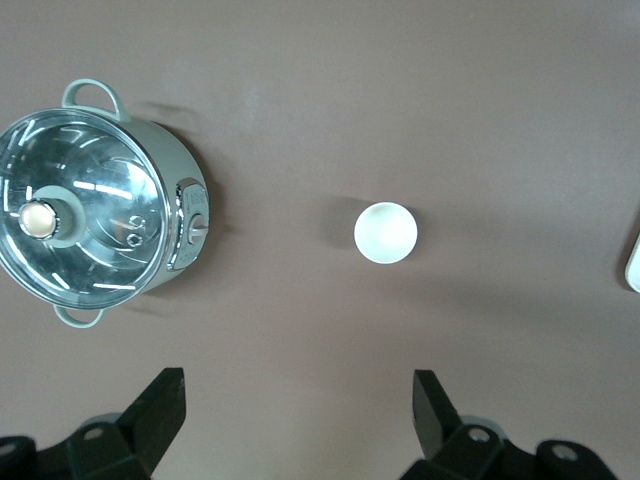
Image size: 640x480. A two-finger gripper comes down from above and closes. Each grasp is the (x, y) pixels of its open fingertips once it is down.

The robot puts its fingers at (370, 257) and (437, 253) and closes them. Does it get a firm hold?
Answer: No

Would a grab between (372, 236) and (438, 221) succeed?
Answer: No

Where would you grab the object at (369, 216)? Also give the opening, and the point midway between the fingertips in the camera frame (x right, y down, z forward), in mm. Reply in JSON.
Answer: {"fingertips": [[352, 240], [417, 217]], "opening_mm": 90, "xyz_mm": [80, -20, 510]}

